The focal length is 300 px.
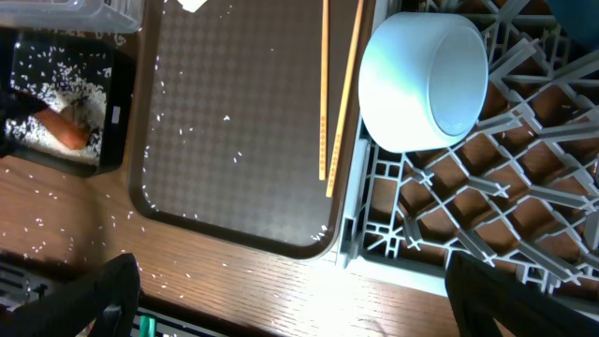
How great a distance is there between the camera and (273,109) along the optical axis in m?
0.366

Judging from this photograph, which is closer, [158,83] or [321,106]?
[321,106]

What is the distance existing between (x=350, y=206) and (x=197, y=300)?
0.285 meters

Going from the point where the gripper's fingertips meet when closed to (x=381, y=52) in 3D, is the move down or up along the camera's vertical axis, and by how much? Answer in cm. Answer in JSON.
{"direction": "up", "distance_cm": 11.8}

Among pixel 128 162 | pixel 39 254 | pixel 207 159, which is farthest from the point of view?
pixel 39 254

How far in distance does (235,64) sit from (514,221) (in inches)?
13.91

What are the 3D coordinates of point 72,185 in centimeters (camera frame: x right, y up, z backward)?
(-34.9, -2.9, -46.9)

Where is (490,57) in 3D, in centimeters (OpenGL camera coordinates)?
(18.5, 10.4, -28.6)

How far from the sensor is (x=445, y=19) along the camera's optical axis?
218mm

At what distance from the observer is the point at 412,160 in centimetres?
31.8

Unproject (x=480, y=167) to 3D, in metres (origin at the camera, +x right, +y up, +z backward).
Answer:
(0.185, 0.000, -0.304)

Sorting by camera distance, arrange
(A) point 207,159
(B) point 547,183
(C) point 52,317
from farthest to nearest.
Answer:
(A) point 207,159 → (B) point 547,183 → (C) point 52,317

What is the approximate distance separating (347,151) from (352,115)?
0.039 meters

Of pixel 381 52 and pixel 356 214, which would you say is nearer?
pixel 381 52

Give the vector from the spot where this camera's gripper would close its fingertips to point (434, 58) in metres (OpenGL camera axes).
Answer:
(0.094, 0.109, -0.111)

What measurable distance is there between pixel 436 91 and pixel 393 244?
0.578ft

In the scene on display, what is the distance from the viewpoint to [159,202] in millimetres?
421

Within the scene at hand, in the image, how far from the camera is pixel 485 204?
11.95 inches

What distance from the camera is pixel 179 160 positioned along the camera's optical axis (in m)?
0.408

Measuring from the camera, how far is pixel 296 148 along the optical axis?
360mm

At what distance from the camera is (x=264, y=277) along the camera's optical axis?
380 millimetres

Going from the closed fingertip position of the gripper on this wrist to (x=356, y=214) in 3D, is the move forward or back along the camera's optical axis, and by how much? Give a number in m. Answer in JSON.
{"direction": "forward", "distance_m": 0.163}

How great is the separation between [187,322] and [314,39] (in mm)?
398

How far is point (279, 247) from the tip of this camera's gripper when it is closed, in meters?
0.283

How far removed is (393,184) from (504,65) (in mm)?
146

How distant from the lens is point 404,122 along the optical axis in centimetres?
22.5

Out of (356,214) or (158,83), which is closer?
(356,214)
